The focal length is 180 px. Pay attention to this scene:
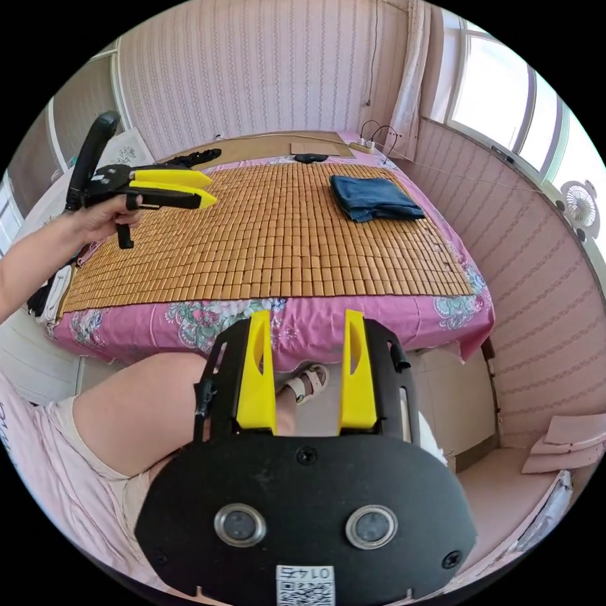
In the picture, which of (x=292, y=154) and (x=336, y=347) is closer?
(x=336, y=347)

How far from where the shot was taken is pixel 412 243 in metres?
0.504

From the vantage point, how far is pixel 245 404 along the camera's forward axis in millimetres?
62

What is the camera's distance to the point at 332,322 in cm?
39.1

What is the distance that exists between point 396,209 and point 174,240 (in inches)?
30.35

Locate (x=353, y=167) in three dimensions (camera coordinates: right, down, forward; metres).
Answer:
(0.261, -0.725, 0.812)

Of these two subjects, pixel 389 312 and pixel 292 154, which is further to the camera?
pixel 292 154

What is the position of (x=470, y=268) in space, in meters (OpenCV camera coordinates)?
(0.562, -0.122, 0.457)

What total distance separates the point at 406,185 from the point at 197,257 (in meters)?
0.962

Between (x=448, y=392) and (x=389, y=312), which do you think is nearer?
(x=389, y=312)

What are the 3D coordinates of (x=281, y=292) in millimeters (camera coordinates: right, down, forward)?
(-49, -25, 420)

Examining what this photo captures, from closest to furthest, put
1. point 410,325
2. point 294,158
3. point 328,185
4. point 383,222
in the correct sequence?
1. point 410,325
2. point 383,222
3. point 328,185
4. point 294,158

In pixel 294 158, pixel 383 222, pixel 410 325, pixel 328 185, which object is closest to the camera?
pixel 410 325

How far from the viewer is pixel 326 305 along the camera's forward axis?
404 millimetres

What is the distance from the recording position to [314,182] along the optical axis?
69.8 cm

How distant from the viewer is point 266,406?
62 mm

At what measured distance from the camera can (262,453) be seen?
0.042 meters

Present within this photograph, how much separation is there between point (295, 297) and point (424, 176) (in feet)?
5.809

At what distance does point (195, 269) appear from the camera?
0.465m

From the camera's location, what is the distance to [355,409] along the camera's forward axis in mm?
59

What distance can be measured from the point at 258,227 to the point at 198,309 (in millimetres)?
302

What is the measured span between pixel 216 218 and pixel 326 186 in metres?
0.453

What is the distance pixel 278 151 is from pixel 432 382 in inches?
64.26
